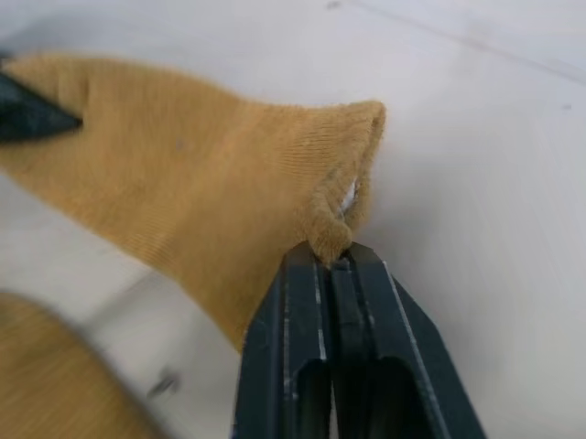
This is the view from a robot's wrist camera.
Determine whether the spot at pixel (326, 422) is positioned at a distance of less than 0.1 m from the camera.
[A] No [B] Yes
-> [B] Yes
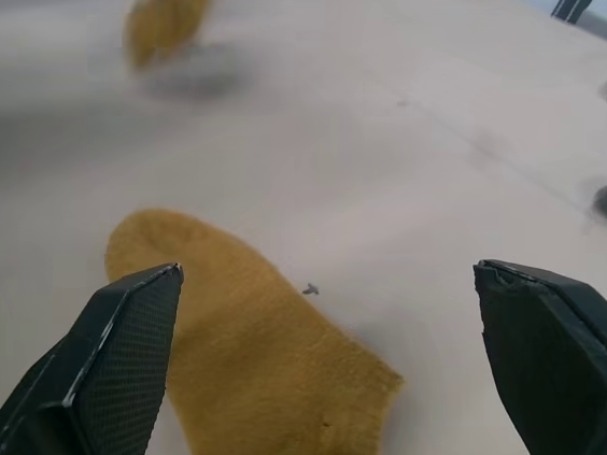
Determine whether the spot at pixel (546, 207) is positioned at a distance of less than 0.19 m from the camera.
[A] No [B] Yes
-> [A] No
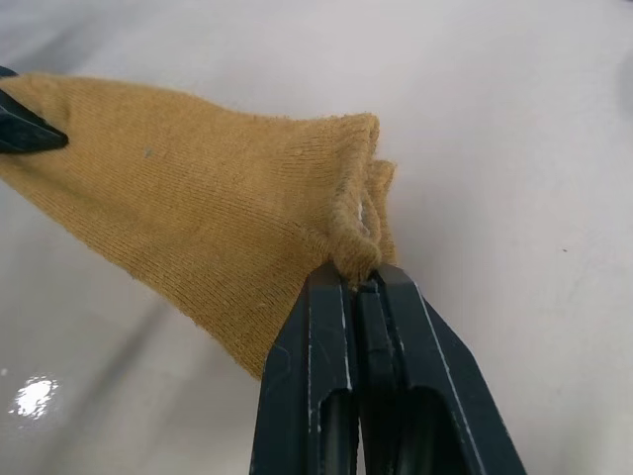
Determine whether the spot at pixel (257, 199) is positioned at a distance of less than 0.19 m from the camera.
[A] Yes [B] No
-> [A] Yes
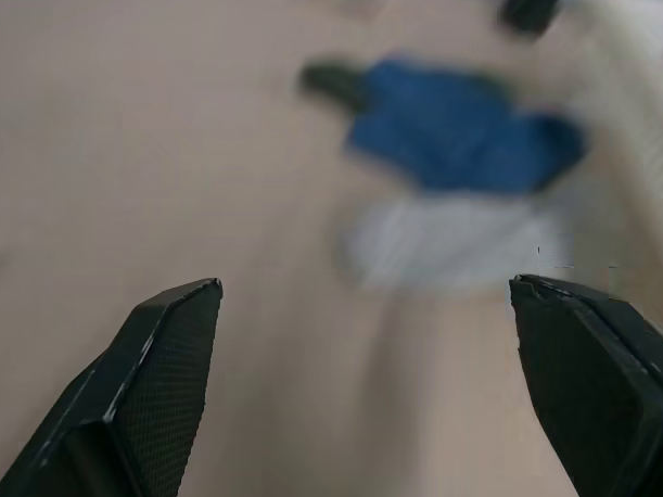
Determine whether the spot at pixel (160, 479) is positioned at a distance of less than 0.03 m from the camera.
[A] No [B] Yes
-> [A] No
